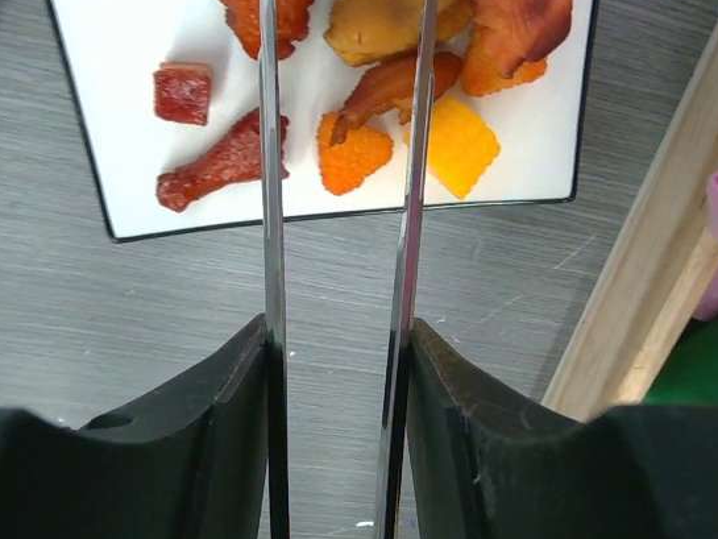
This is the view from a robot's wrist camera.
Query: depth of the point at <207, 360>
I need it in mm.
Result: 105 mm.
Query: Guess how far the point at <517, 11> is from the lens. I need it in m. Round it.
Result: 0.18 m.
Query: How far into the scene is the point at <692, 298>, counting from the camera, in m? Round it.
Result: 0.24 m.
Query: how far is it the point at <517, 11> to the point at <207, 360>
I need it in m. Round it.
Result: 0.16 m.
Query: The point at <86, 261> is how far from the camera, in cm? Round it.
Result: 26 cm.
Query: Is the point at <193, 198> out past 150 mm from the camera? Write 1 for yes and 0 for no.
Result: 1
